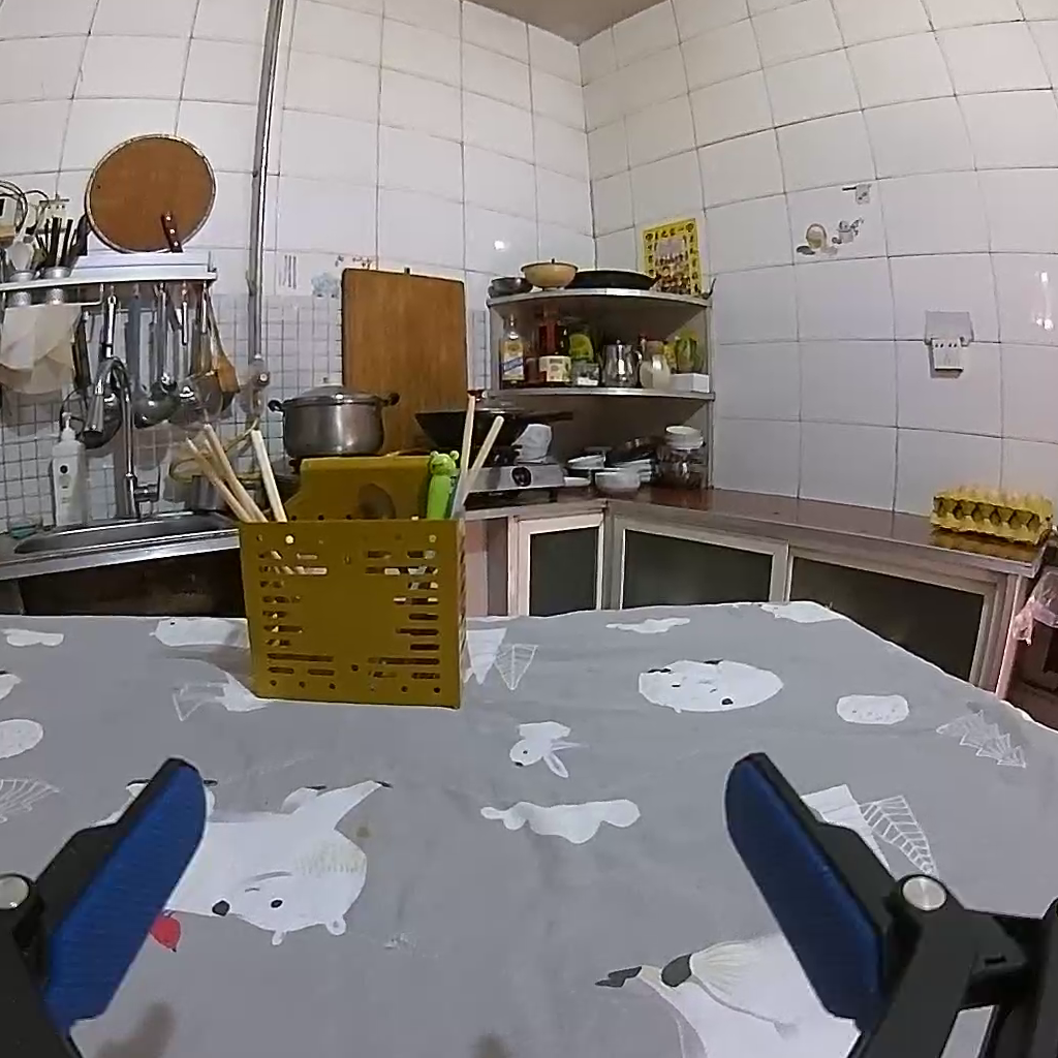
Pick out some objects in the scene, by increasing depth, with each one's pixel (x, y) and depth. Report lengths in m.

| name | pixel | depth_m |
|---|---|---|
| yellow utensil holder | [347, 611] | 0.425 |
| metal sink | [114, 535] | 1.278 |
| round wooden cutting board | [144, 180] | 1.332 |
| white soap bottle | [68, 456] | 1.348 |
| stainless steel pot | [327, 421] | 1.415 |
| rectangular wooden cutting board | [404, 334] | 1.863 |
| glass jar | [655, 372] | 1.889 |
| glass jar | [674, 468] | 1.980 |

